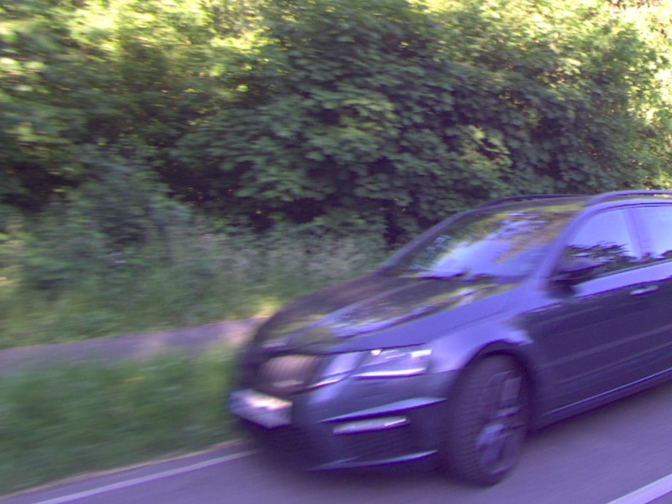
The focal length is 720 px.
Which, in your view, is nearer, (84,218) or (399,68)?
(84,218)

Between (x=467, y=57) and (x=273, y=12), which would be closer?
(x=273, y=12)

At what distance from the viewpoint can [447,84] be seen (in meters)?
10.9

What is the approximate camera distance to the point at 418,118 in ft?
36.3

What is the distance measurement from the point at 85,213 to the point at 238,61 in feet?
15.1

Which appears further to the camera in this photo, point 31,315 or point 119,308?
point 119,308

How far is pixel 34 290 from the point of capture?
324 inches

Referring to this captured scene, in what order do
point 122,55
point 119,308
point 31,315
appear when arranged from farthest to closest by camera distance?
1. point 122,55
2. point 119,308
3. point 31,315

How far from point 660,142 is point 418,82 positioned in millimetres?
9119

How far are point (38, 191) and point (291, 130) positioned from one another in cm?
511

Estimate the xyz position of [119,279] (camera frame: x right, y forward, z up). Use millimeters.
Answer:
(-2391, 8732, -273)

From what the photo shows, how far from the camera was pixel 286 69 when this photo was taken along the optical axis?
10.4 metres

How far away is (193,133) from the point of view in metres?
12.2

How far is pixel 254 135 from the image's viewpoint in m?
11.7

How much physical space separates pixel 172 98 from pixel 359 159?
4363mm

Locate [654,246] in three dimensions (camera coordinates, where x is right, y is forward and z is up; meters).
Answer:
(2.14, 4.59, 0.02)

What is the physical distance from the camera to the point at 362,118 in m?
10.7

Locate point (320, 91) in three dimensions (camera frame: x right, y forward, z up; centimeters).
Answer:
(-20, 1003, 214)

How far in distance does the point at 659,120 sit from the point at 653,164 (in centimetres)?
173

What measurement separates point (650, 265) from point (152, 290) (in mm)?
5507

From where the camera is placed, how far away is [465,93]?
11.4 m

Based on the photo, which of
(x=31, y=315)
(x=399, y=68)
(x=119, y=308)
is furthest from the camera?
(x=399, y=68)

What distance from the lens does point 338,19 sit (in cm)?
1041
